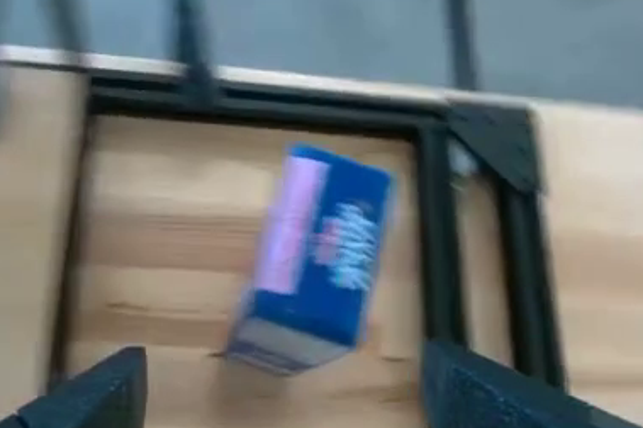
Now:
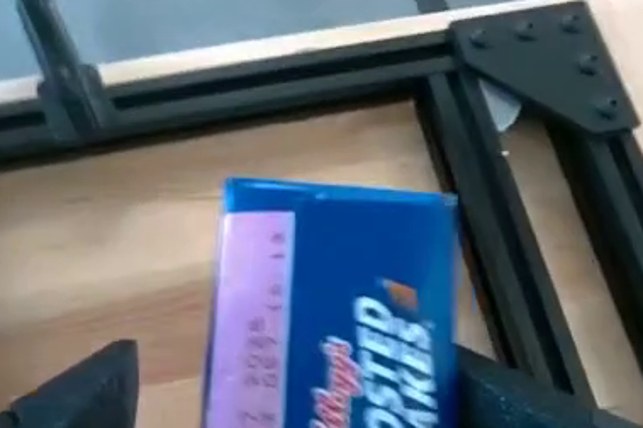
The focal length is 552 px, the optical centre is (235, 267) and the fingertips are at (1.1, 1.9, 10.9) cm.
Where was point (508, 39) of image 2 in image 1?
[477, 118]
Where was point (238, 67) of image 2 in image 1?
[305, 90]
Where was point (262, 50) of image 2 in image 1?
[320, 83]
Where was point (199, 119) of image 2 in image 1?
[274, 117]
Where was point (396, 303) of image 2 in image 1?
[365, 211]
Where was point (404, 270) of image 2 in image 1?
[371, 199]
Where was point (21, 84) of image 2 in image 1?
[174, 65]
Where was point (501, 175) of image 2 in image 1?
[454, 202]
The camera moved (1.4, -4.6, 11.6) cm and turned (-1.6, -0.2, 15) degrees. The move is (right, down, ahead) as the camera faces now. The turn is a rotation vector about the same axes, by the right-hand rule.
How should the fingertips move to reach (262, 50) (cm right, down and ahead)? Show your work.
In image 1: (320, 83)
Lens distortion: small, but the point shifts too little to triangulate reliably
Depth by eye ≈ 22.7 cm
Right of the camera = (x − centre x) × depth ÷ focal length = (262 − 235) × 22.7 ÷ 552 = 1.1 cm
Down from the camera = (y − centre y) × depth ÷ focal length = (50 − 267) × 22.7 ÷ 552 = -8.9 cm
Offset = (right, down, depth) − fingertips = (1.1, -8.9, 22.7) − (1.1, 1.9, 10.9) = (0.0, -10.8, 11.8) cm
If I closed now, would that point be between the fingertips? no
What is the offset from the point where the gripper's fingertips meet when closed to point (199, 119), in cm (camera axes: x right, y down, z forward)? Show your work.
In image 1: (274, 117)
Lens distortion: small
Without the rotation = (274, 117) rotated by (1.6, 0.2, -15) degrees = (234, 95)
Disparity in x = 234 − 199 = 35 px
Pixels from centre = 234 − 235 = -1 px
Depth = (focal length × move right − pixels from centre × move ahead) ÷ disparity = (552 × 1.4 − (-1) × 11.6) ÷ 35 = (772.8 − (-11.6)) ÷ 35 = 784.4 ÷ 35 = 22.4 cm
Right of the camera = (x − centre x) × depth ÷ focal length = (199 − 235) × 22.4 ÷ 552 = -1.5 cm
Down from the camera = (y − centre y) × depth ÷ focal length = (119 − 267) × 22.4 ÷ 552 = -6.0 cm
Offset = (right, down, depth) − fingertips = (-1.5, -6.0, 22.4) − (1.1, 1.9, 10.9) = (-2.6, -7.9, 11.5) cm
If I closed now, would that point be between the fingertips? no
